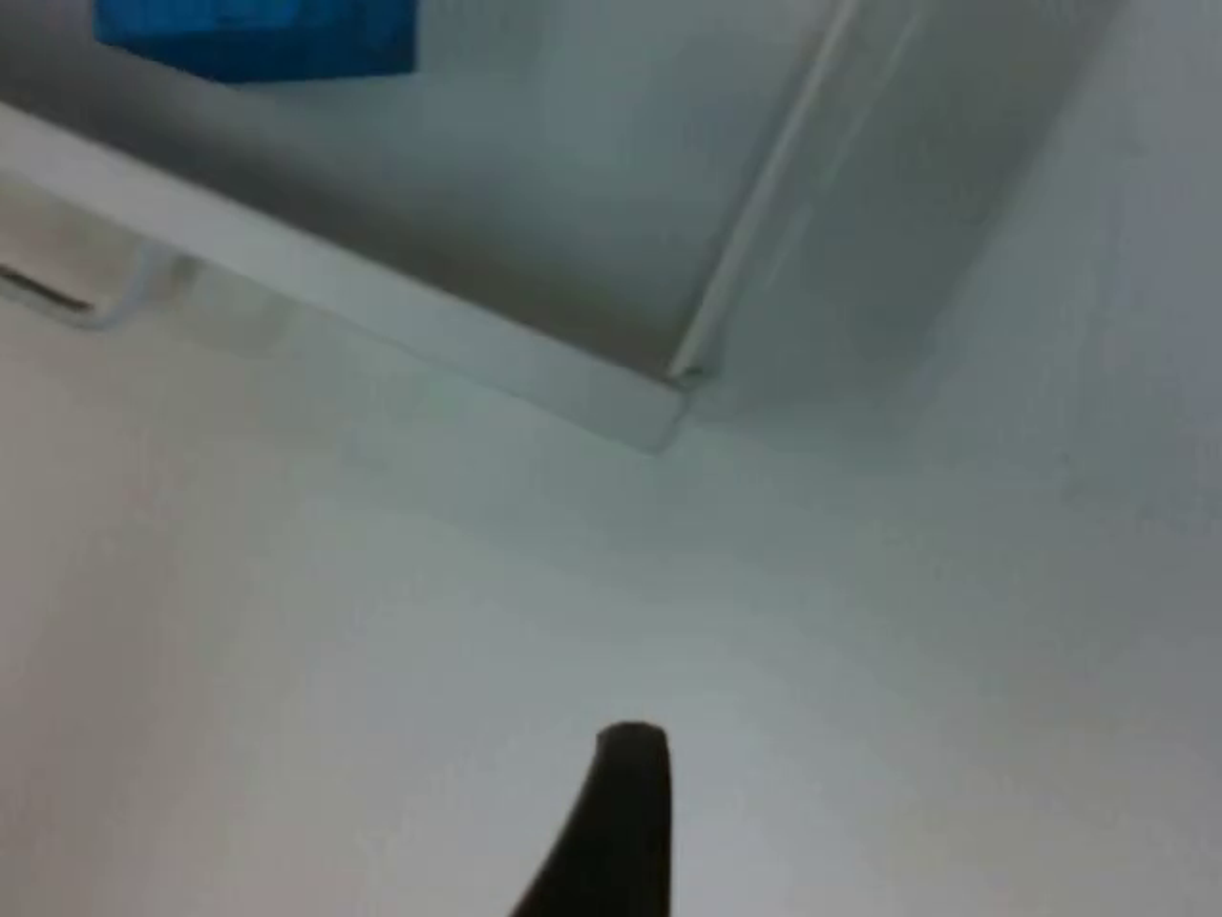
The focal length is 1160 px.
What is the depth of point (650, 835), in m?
0.093
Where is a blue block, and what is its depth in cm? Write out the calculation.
Pixel: (258, 35)
Edges: (102, 42), (417, 42)
Size in pixels = 417 − 102 = 315 px
True size ≈ 6.8 cm
Distance from the camera = focal length × true size / size in pixels = 1160 × 6.8 / 315 = 25.0 cm
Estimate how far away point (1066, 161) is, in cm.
26.4
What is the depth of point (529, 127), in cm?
27.8
